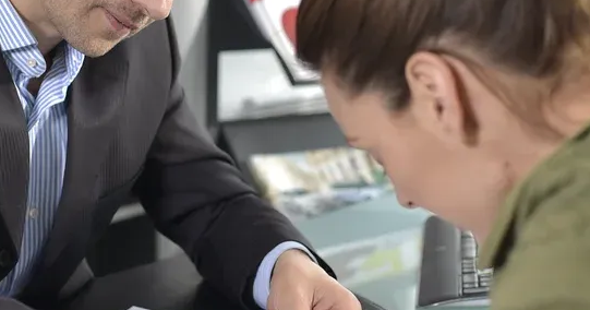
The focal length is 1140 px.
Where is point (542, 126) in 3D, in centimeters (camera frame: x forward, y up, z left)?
(85, 2, -18)

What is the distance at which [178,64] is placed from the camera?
1.75 metres

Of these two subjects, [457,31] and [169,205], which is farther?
[169,205]

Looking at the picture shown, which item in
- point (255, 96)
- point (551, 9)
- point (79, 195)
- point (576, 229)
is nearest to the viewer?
point (576, 229)

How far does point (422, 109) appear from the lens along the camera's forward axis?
2.78 feet

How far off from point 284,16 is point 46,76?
942 millimetres

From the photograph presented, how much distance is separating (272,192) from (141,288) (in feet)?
2.80

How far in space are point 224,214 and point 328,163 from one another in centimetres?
90

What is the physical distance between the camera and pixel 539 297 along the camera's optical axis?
617mm

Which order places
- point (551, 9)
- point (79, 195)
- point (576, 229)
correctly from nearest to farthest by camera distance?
point (576, 229) < point (551, 9) < point (79, 195)

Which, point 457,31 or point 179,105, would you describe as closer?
point 457,31

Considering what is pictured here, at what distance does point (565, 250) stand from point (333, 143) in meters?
1.96

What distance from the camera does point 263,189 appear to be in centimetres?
234

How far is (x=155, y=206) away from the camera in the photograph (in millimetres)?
1673

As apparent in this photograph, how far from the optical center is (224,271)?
57.6 inches

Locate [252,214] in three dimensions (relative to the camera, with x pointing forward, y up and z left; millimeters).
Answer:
(1546, -80, 57)

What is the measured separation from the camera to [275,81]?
113 inches

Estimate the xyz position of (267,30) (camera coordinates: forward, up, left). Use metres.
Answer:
(2.37, 0.26, 0.06)

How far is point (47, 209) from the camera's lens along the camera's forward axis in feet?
4.99

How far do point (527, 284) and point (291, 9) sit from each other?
1.83 metres

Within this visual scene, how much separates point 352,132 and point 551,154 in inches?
9.7

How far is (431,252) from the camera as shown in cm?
177
